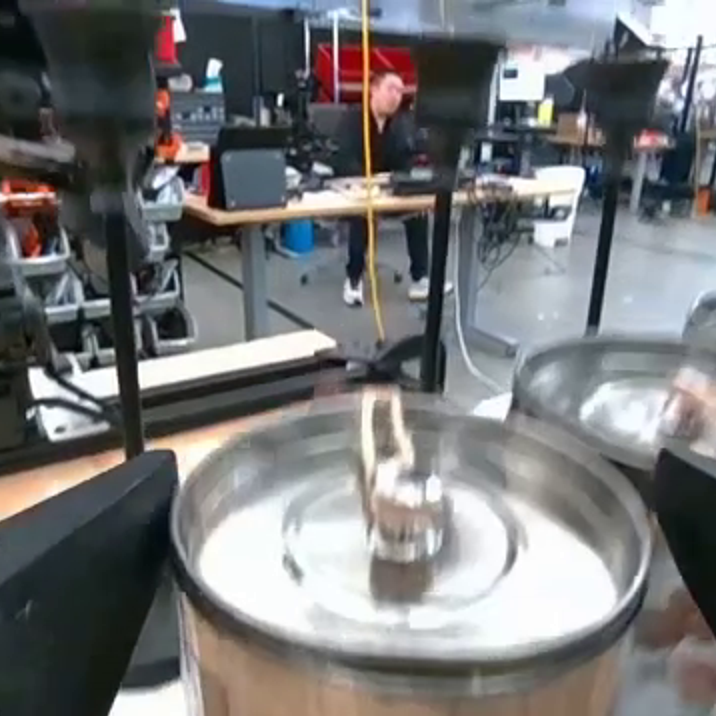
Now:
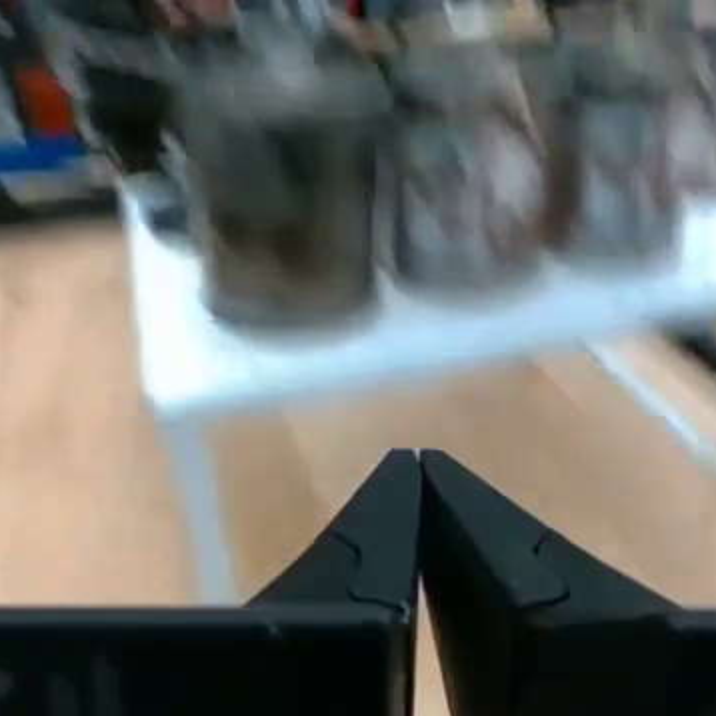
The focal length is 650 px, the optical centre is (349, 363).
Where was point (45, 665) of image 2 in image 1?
on the gripper
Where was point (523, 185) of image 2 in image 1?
out of view
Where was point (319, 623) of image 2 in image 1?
on the gripper
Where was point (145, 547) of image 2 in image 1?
out of view
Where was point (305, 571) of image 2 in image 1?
on the gripper
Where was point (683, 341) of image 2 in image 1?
out of view
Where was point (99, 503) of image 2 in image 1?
out of view
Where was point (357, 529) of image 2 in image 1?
on the gripper
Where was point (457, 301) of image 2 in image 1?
out of view
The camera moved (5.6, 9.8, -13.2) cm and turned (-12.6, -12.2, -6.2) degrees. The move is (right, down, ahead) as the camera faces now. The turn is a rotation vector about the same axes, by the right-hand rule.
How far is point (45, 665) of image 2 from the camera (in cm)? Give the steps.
Same point in image 1: it moves with the camera, so can't triangulate
Estimated depth: about 3.6 cm
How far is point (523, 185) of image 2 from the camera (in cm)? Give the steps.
Same point in image 1: out of view, so can't triangulate
Estimated depth: about 25.6 cm
